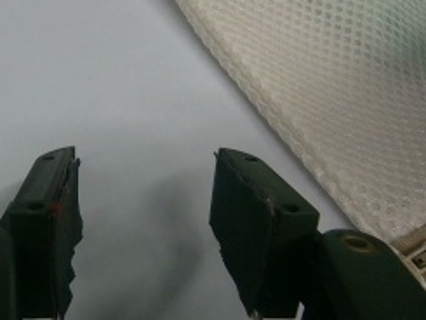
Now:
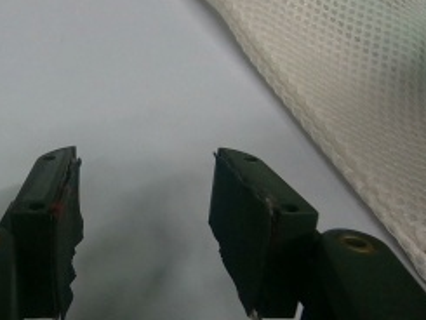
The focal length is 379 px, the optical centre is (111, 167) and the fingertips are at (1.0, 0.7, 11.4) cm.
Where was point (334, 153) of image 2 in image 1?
[292, 140]
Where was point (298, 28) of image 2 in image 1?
[253, 4]
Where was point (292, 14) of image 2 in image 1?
out of view
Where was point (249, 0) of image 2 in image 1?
out of view
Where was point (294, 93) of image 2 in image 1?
[258, 86]
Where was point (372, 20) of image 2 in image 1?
out of view
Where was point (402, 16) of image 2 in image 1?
out of view
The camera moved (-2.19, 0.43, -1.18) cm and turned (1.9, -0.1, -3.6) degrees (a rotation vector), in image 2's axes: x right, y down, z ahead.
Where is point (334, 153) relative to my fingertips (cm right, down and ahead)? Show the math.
Same point in image 1: (292, 140)
Lens distortion: small
Corrected for the turn = (292, 140) rotated by (-1.9, 0.1, 3.6) degrees = (294, 164)
Shift in x = 294 − 334 = -40 px
Pixels from centre = 294 − 111 = 183 px
Depth = (focal length × move right − pixels from centre × move ahead) ÷ shift = (379 × (-2.19) − 183 × (-1.18)) ÷ (-40) = (-830.01 − (-215.94)) ÷ (-40) = -614.07 ÷ (-40) = 15.4 cm
Right of the camera = (x − centre x) × depth ÷ focal length = (334 − 111) × 15.4 ÷ 379 = 9.1 cm
Down from the camera = (y − centre y) × depth ÷ focal length = (153 − 167) × 15.4 ÷ 379 = -0.6 cm
Offset = (right, down, depth) − fingertips = (9.1, -0.6, 15.4) − (1.0, 0.7, 11.4) = (8.1, -1.3, 4.0) cm
Between the fingers? no
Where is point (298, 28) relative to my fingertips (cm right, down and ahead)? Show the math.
Same point in image 1: (253, 4)
Lens distortion: small
Corrected for the turn = (253, 4) rotated by (-1.9, 0.1, 3.6) degrees = (261, 28)
Shift in x = 261 − 298 = -37 px
Pixels from centre = 261 − 111 = 150 px
Depth = (focal length × move right − pixels from centre × move ahead) ÷ shift = (379 × (-2.19) − 150 × (-1.18)) ÷ (-37) = (-830.01 − (-177)) ÷ (-37) = -653.01 ÷ (-37) = 17.6 cm
Right of the camera = (x − centre x) × depth ÷ focal length = (298 − 111) × 17.6 ÷ 379 = 8.7 cm
Down from the camera = (y − centre y) × depth ÷ focal length = (28 − 167) × 17.6 ÷ 379 = -6.5 cm
Offset = (right, down, depth) − fingertips = (8.7, -6.5, 17.6) − (1.0, 0.7, 11.4) = (7.7, -7.2, 6.2) cm
Between the fingers? no
